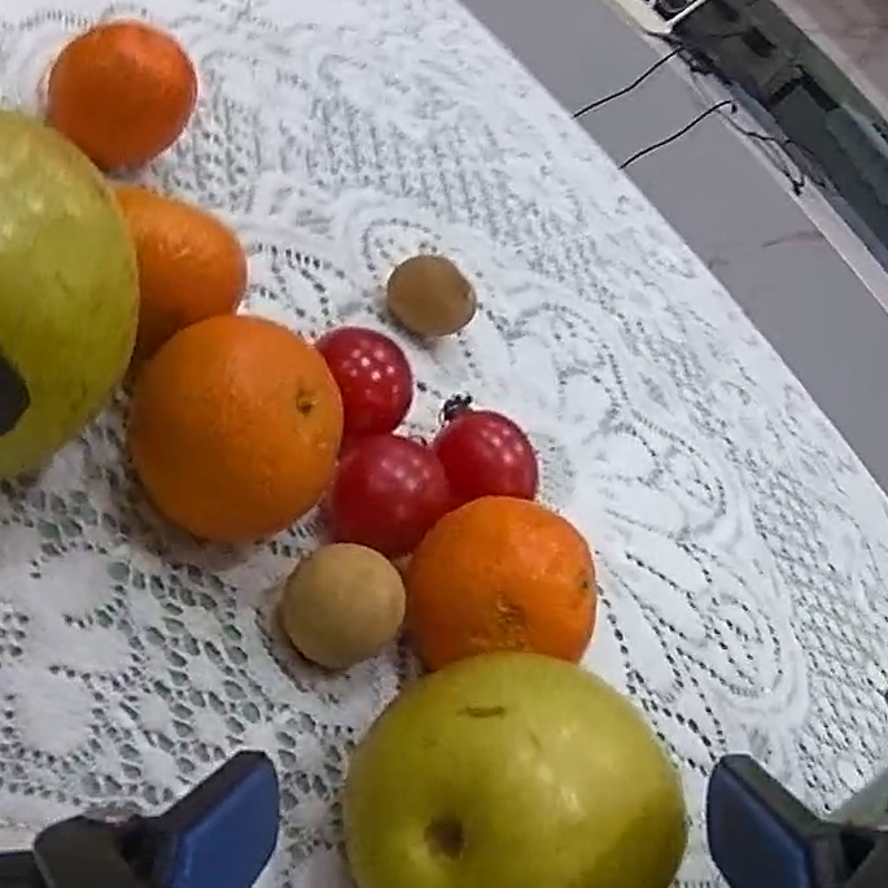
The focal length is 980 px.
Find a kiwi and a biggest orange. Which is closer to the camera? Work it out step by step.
Kiwi: pixel (429, 297), depth: about 29.1 cm
Biggest orange: pixel (235, 408), depth: about 18.4 cm
Depths: 18.4 < 29.1
Closer to the camera: biggest orange
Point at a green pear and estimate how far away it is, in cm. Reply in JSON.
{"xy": [515, 805], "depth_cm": 15.3}
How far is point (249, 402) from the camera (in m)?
0.185
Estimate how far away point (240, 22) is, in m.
0.355
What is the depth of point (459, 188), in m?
0.389
